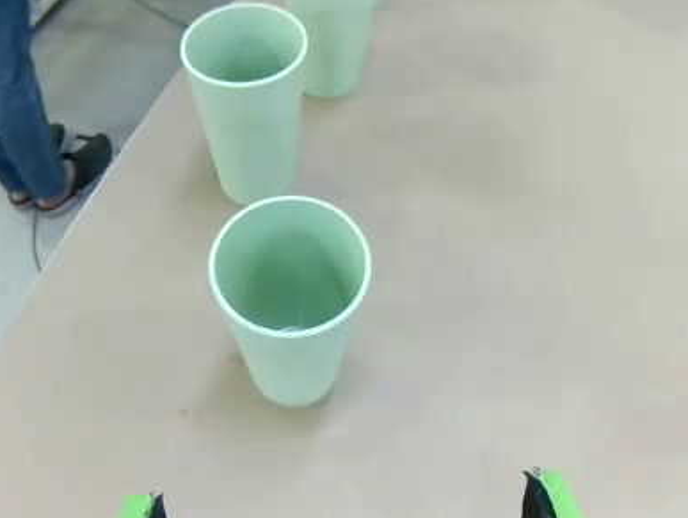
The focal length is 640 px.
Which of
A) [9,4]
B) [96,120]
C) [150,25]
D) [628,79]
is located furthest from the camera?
[150,25]

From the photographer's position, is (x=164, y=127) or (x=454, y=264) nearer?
(x=454, y=264)

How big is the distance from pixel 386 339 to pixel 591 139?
31.2 cm

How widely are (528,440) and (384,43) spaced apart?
430mm

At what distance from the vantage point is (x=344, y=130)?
0.604m

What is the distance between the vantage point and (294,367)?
377 mm

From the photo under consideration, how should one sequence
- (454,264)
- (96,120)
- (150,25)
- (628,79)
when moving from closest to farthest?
(454,264) → (628,79) → (96,120) → (150,25)

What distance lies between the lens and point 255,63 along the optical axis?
491mm

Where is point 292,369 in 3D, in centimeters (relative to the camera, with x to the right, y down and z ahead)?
(-3.1, 6.6, 38.2)

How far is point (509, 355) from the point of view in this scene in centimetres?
50.2

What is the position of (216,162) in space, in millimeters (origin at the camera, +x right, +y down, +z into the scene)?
(-105, -80, 523)

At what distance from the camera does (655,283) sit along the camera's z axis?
1.782 feet

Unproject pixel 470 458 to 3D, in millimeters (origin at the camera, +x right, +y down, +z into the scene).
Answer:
(96, 146, 458)

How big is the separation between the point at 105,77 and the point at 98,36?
216 mm

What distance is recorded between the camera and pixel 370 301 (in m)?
0.518

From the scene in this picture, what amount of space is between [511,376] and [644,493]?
147mm

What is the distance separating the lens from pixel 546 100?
64.4 centimetres

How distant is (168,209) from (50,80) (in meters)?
1.602

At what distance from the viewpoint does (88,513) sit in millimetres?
418

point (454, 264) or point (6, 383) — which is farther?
point (454, 264)

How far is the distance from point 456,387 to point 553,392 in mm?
81

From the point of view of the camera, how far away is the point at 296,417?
0.466 m

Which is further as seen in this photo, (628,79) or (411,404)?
(628,79)
